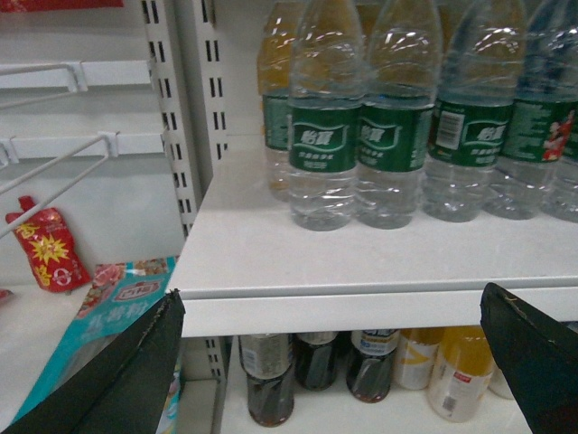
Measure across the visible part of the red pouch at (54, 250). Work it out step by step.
Physical size ≈ 8.4 cm
Endpoints: (29, 262), (73, 242)
Size in the image = sqrt((73 - 29)^2 + (262 - 242)^2) = 48 px
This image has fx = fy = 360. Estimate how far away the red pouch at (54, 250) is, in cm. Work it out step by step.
Distance from the camera = focal length * physical size / size in the image = 360 * 8.4 / 48 = 63.0 cm
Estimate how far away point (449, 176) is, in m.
0.342
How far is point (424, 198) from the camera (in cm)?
37.3
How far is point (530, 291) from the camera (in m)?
0.284
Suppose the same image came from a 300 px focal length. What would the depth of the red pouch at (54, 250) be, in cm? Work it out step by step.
Distance from the camera = focal length * physical size / size in the image = 300 * 8.4 / 48 = 52.5 cm
